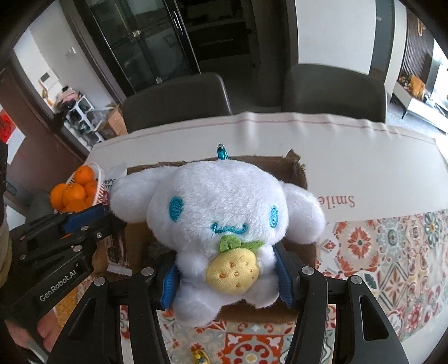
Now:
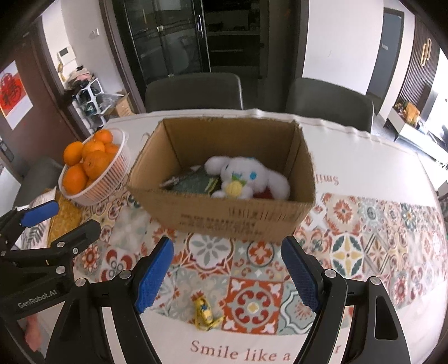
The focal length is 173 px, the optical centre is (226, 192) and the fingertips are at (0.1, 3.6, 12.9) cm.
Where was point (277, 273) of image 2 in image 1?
[276, 327]
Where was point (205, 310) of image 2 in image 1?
[202, 362]
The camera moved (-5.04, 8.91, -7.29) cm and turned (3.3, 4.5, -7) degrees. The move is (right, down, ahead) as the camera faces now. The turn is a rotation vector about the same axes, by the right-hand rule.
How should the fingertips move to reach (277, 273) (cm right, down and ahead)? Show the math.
Same point in image 1: (276, 327)
Lens distortion: too large to triangulate
Estimated depth ≈ 26.5 cm
Right of the camera ≈ 8.7 cm
Down from the camera ≈ 13.9 cm
Offset = (right, down, depth) − fingertips = (8.7, 13.9, 26.5) − (0.1, 3.6, 12.9) = (8.6, 10.3, 13.6) cm
Between the fingers? no
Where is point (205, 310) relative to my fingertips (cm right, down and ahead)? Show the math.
Same point in image 1: (202, 362)
Lens distortion: too large to triangulate
Estimated depth ≈ 22.3 cm
Right of the camera ≈ -3.4 cm
Down from the camera ≈ 18.3 cm
Offset = (right, down, depth) − fingertips = (-3.4, 18.3, 22.3) − (0.1, 3.6, 12.9) = (-3.5, 14.7, 9.4) cm
Between the fingers? no
